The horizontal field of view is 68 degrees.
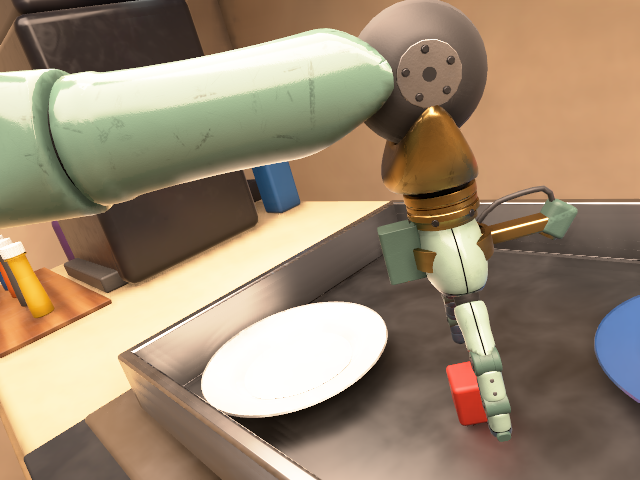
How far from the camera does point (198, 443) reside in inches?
12.26

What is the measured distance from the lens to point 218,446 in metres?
0.278

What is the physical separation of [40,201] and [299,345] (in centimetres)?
26.5

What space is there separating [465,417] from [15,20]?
0.765 metres

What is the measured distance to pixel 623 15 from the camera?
0.929m

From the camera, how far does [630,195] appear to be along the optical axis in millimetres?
1050

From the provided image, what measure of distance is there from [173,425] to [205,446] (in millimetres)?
56

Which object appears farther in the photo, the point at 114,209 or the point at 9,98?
the point at 114,209

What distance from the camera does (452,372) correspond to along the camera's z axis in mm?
301

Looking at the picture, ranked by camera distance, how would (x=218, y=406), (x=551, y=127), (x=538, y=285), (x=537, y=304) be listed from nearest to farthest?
(x=218, y=406) → (x=537, y=304) → (x=538, y=285) → (x=551, y=127)

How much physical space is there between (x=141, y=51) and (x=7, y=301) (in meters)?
0.536

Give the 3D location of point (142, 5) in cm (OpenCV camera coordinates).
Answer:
(-28.5, -37.7, 76.9)

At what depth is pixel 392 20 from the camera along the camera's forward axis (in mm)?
209

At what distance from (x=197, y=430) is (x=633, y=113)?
1064mm

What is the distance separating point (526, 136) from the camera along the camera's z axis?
1.164m

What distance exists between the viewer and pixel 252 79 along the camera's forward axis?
211 millimetres

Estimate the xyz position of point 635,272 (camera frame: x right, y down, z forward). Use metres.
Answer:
(0.264, 0.027, 0.401)

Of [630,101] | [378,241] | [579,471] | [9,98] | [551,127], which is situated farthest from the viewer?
[551,127]

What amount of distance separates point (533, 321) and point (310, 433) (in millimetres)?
194

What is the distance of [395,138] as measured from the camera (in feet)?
0.766

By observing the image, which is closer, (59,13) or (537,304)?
(537,304)

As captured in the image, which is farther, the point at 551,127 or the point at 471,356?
the point at 551,127

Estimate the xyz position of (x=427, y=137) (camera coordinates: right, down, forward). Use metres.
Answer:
(0.047, -0.045, 0.211)
